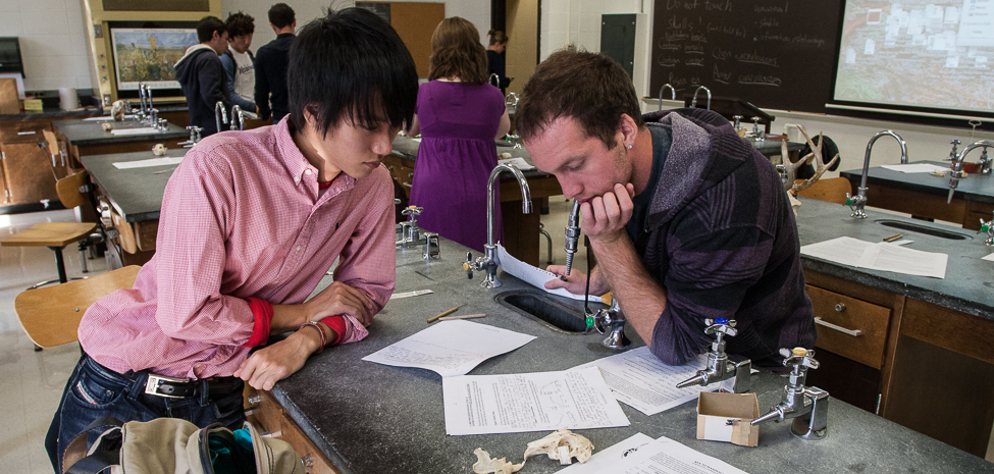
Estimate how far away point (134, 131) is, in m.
4.90
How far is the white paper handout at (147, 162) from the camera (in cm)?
367.6
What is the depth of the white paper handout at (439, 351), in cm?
151.0
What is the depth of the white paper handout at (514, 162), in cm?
391.4
